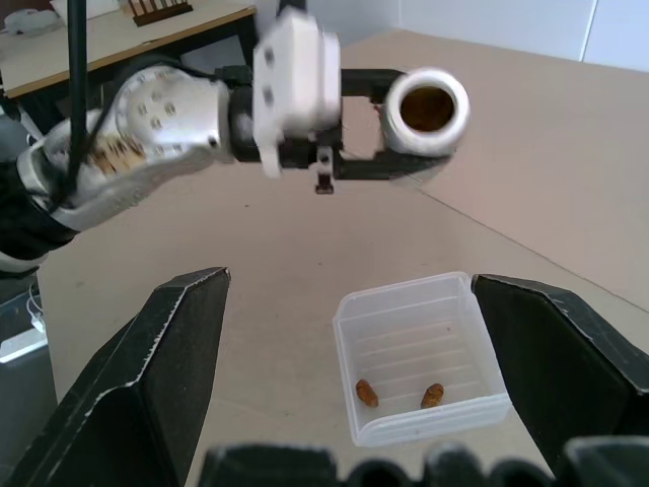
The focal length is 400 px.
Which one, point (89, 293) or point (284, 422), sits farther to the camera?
point (89, 293)

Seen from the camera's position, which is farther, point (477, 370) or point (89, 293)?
point (89, 293)

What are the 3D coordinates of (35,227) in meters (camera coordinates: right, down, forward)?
(-0.183, -0.010, 0.257)

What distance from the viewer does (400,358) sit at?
0.304 metres

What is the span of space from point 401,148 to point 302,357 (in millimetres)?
193

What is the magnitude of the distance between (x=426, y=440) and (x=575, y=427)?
0.215 m

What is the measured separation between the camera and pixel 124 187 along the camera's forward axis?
9.55 inches

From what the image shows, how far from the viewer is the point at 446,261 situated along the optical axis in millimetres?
366

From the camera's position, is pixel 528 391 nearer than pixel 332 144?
Yes

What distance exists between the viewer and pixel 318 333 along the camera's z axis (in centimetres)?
33.4

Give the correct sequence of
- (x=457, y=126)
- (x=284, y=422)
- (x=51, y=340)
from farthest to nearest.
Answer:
(x=51, y=340), (x=284, y=422), (x=457, y=126)

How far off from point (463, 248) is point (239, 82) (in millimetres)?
251

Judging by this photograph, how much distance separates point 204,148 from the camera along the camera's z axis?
0.734 feet

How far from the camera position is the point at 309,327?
0.340 m

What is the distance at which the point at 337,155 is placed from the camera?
212 millimetres

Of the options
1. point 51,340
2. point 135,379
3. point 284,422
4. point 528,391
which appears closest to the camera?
point 135,379

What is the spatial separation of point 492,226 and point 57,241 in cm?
36.9

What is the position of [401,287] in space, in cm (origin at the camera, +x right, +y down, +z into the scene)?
(6.8, 3.7, 32.9)

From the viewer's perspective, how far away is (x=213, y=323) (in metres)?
0.091

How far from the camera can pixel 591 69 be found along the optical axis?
1.971ft

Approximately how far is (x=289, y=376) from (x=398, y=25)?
873 mm

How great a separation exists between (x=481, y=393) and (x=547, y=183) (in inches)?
10.16

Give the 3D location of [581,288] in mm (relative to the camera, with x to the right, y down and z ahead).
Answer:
(213, 37, 320)
